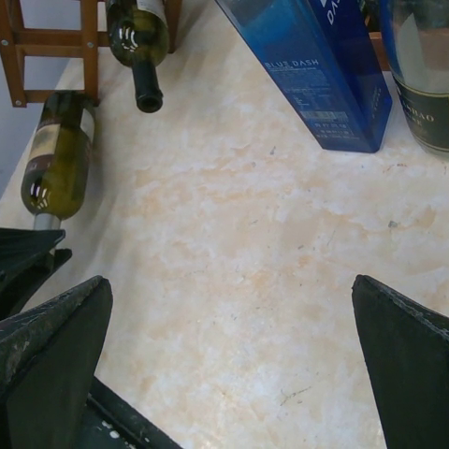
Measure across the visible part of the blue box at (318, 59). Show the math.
True size ≈ 7.5 cm
Edge pixels: (279, 88), (364, 26)
Size in pixels = √((364 - 279)² + (88 - 26)²) = 105 px
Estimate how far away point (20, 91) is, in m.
0.584
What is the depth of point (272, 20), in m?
0.247
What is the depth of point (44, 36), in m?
0.547
